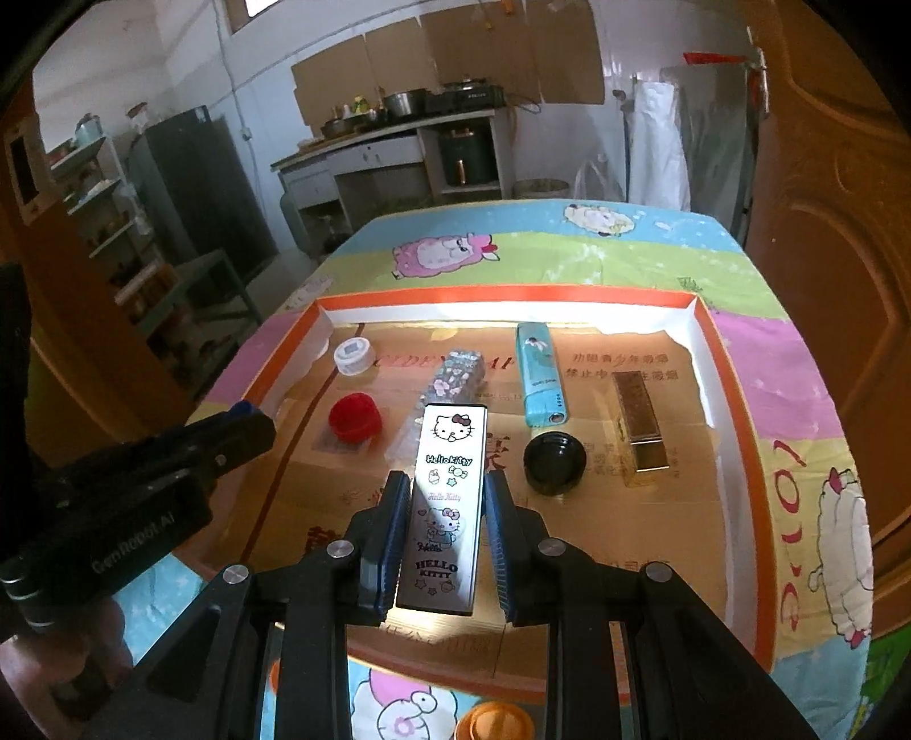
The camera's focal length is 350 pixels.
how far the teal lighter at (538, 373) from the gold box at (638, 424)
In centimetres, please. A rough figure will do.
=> They're about 6 centimetres apart.
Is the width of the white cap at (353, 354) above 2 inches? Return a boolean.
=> False
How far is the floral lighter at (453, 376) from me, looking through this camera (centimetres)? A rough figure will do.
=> Looks like 19 centimetres.
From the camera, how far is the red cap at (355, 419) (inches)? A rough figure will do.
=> It's about 8 inches away.
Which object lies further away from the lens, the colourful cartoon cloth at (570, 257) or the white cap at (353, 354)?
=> The colourful cartoon cloth is the farther one.
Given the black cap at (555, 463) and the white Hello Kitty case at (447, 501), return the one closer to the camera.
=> The white Hello Kitty case is the nearer one.
